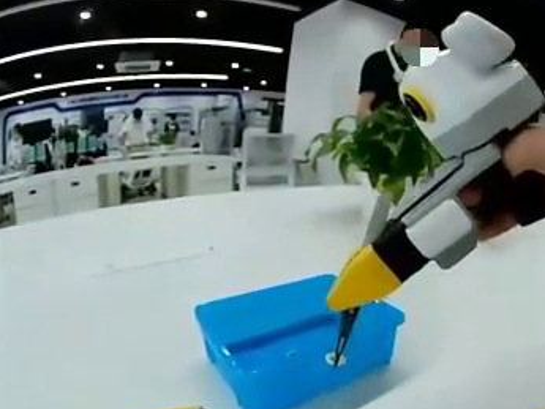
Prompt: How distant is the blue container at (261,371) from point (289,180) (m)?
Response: 2.83 metres

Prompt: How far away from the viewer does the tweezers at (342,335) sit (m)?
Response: 0.20 metres

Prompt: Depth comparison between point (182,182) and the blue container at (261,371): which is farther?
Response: Point (182,182)

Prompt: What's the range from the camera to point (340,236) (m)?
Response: 0.70 metres

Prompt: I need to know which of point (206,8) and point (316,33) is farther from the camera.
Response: Point (206,8)

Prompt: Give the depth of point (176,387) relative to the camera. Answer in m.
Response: 0.26 metres

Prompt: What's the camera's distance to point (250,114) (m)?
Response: 5.23 metres

